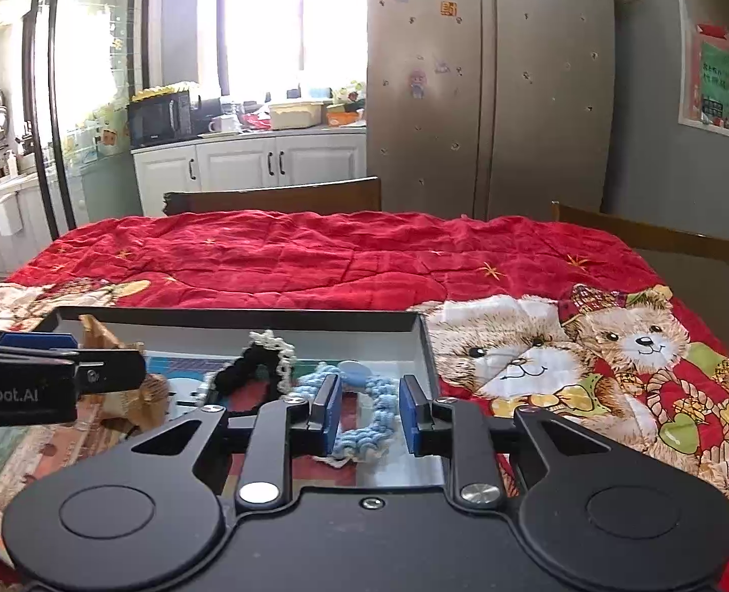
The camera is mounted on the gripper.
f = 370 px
Between the point at (94, 276) and the point at (135, 82), the more distant from the lens is the point at (135, 82).
Between the point at (298, 107) and the point at (652, 161), the greater distance from the camera belongs to the point at (298, 107).
The range from the camera to the point at (628, 217) is 109.2 cm.
The point at (217, 105) lies at roughly 179.6 cm from the camera.
The camera is separated from the point at (500, 132) by 115.1 cm.
From the point at (135, 82) to the point at (217, 105) it is 63.2 cm.
The distance from the point at (500, 132) to the point at (298, 107) is 98.1 cm.
